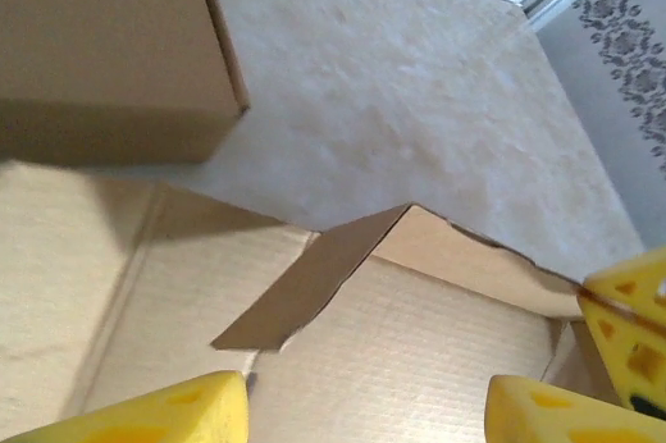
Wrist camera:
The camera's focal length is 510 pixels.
Could you work out how far sideways the hand has to go to line up with the box at (99, 54) in cm? Number only. Count right as positive.
Answer:
-11.4
In the tool frame, where vertically is the box at (99, 54) compared with the gripper's line of pointing in cm? Number only. Count up as positive.
Answer:
4.0
What depth would a depth sensor at the camera report for the box at (99, 54) in cm? Number only.
Answer:
21.1
